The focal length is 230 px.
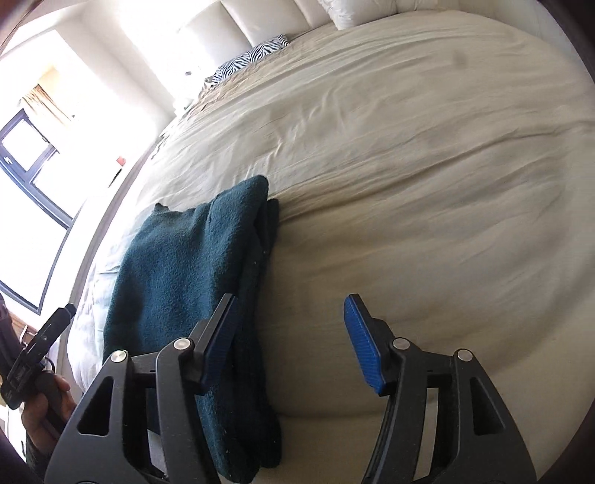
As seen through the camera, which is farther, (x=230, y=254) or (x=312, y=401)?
(x=230, y=254)

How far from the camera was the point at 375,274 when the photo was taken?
0.147 metres

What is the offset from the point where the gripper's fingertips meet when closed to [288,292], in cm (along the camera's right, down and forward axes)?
(-0.1, 0.4, 4.4)

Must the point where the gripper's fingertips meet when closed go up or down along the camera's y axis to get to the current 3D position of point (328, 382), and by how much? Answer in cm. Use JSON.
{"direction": "down", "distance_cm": 5.1}

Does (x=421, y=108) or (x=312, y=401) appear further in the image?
(x=421, y=108)

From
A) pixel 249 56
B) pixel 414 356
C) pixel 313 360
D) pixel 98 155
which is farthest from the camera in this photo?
pixel 98 155

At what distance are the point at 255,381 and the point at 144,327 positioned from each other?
0.432 feet

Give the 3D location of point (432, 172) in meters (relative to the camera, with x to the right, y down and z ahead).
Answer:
(0.120, -0.056, 0.161)

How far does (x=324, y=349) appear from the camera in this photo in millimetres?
136

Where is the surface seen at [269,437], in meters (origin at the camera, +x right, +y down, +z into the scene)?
(-0.012, 0.120, 0.101)

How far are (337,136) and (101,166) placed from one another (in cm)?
273.1

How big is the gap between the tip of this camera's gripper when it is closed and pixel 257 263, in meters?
0.049

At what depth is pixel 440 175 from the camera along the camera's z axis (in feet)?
0.511

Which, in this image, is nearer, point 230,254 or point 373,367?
point 373,367

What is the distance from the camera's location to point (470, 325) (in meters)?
0.096

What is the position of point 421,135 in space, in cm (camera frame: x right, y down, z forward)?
(13.3, -10.4, 18.6)

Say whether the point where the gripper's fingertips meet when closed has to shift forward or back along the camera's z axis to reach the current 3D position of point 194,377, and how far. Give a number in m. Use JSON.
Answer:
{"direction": "back", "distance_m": 0.068}

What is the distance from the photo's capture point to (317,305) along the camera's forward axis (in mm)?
156

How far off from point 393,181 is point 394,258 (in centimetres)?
7.2

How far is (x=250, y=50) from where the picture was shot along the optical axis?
1138mm

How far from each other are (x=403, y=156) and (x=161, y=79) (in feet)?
7.812

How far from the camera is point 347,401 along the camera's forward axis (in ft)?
0.358

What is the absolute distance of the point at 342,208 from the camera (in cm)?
19.1

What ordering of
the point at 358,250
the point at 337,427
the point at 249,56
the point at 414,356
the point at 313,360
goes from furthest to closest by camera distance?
1. the point at 249,56
2. the point at 358,250
3. the point at 313,360
4. the point at 337,427
5. the point at 414,356

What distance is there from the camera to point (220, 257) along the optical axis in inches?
6.32

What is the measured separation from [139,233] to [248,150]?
0.686 feet

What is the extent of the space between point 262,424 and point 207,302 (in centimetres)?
8.9
